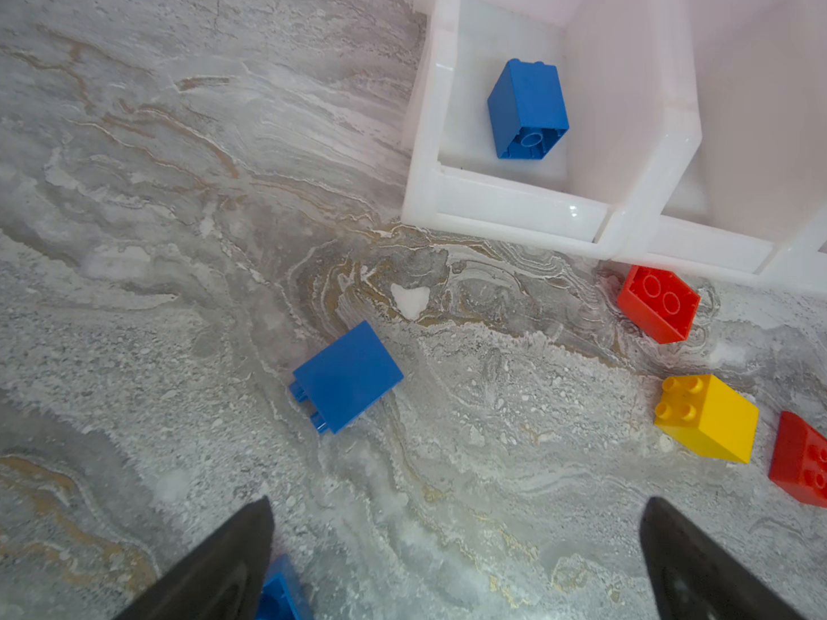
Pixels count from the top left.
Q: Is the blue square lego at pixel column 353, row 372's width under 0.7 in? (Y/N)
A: N
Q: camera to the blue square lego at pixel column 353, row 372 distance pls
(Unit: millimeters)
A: Approx. 174 mm
